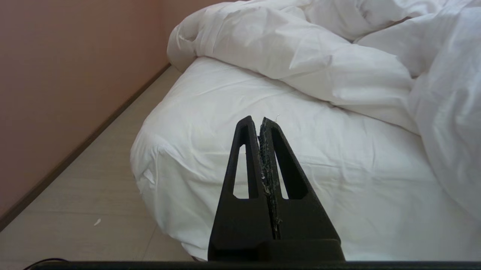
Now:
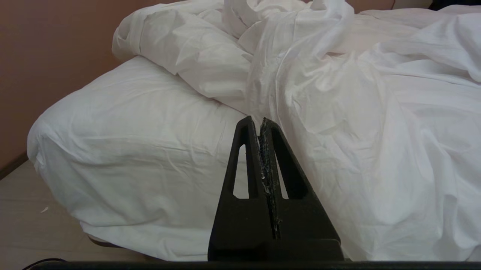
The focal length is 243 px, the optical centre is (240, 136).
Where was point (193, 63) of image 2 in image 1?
[322, 67]
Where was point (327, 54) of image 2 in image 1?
out of view
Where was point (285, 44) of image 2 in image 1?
out of view
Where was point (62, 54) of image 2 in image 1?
[93, 55]
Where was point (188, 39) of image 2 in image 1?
[302, 40]
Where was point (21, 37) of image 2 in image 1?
[59, 39]
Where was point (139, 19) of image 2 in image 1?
[218, 17]
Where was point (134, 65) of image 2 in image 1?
[211, 67]
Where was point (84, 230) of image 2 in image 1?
[189, 252]
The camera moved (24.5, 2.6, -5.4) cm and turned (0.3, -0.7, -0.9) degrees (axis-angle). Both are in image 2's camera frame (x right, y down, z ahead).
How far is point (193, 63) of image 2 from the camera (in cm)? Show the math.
Same point in image 1: (322, 67)
Lens distortion: small
With the camera's turn undone = (322, 67) rotated by (-0.3, 0.7, 0.9) degrees = (326, 69)
Disparity in x = 326 − 193 = 133 px
Pixels from centre = 326 − 240 = 86 px
Depth = (focal length × move right − pixels from centre × move ahead) / disparity = (243 × 24.5 − 86 × (-5.4)) / 133 = (5953.5 − (-464.4)) / 133 = 6417.9 / 133 = 48.3 cm
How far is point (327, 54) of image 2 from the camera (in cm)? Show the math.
Same point in image 1: out of view, so can't triangulate
Depth ≈ 29.4 cm
